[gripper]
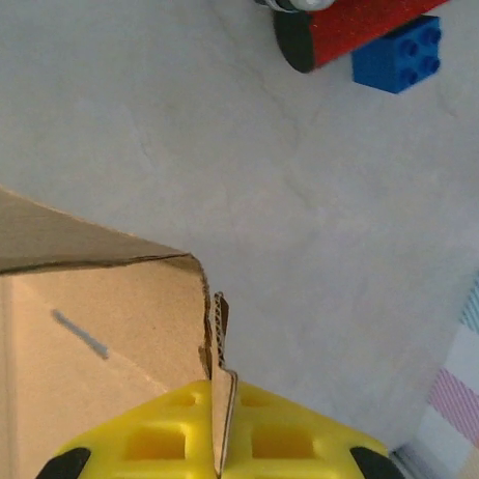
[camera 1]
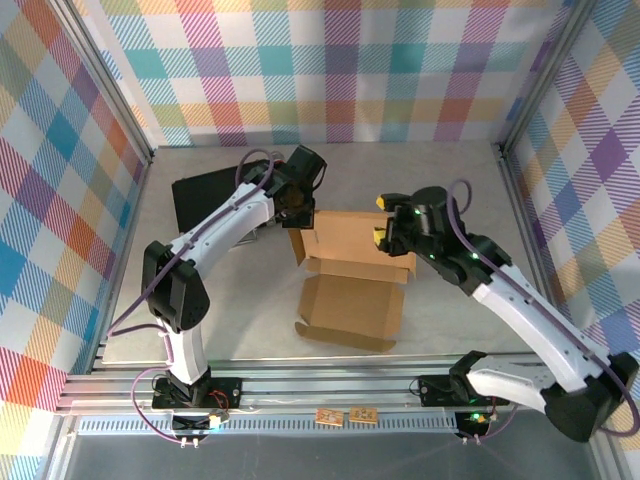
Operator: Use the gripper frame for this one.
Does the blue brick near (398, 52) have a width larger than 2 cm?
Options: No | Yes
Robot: Yes
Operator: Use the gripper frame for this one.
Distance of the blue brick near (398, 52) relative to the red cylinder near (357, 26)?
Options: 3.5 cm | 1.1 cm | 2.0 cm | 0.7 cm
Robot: 3.5 cm
